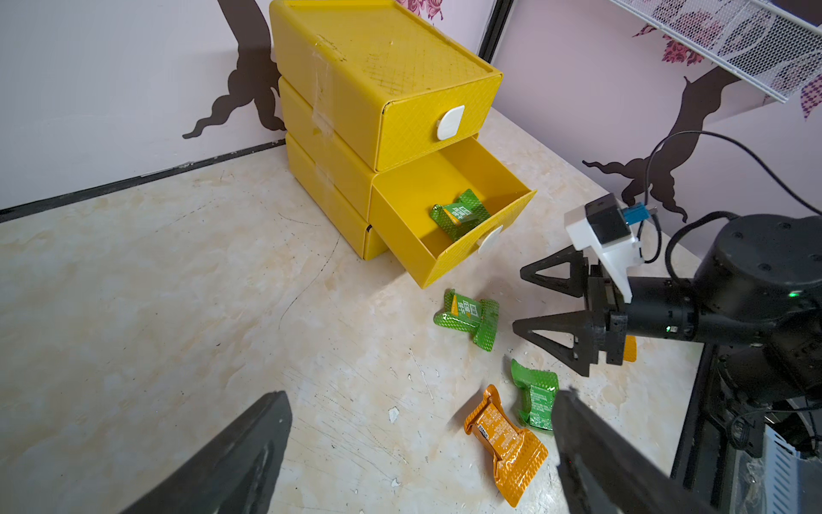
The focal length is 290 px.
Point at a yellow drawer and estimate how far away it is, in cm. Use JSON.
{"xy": [358, 232], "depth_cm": 37.1}
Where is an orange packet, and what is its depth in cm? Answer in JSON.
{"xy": [515, 446], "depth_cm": 30.1}
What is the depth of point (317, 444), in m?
0.279
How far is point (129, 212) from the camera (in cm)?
37.4
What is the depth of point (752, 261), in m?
0.209
